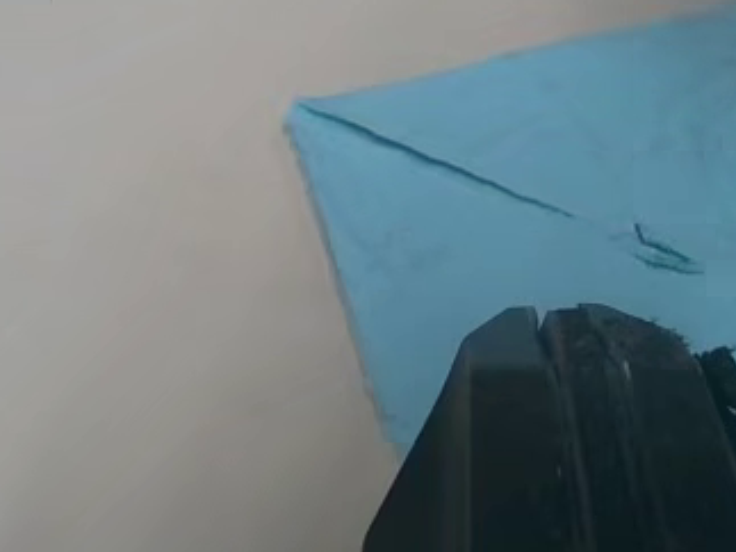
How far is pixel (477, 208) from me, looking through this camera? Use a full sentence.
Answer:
Pixel (477, 208) appears at a camera distance of 0.109 metres.
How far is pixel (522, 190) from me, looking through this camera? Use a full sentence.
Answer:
Pixel (522, 190) appears at a camera distance of 0.109 metres.
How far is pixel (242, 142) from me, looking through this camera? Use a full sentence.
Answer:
Pixel (242, 142) appears at a camera distance of 0.124 metres.
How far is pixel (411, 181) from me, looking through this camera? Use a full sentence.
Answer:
Pixel (411, 181) appears at a camera distance of 0.113 metres.
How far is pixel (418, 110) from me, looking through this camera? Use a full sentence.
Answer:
Pixel (418, 110) appears at a camera distance of 0.120 metres.
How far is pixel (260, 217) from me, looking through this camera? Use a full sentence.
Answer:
Pixel (260, 217) appears at a camera distance of 0.116 metres.
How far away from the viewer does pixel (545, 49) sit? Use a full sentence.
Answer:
The estimated depth of pixel (545, 49) from the camera is 0.123 metres.
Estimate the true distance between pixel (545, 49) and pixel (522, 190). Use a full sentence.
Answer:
In the real scene, pixel (545, 49) and pixel (522, 190) are separated by 0.026 metres, point to point.
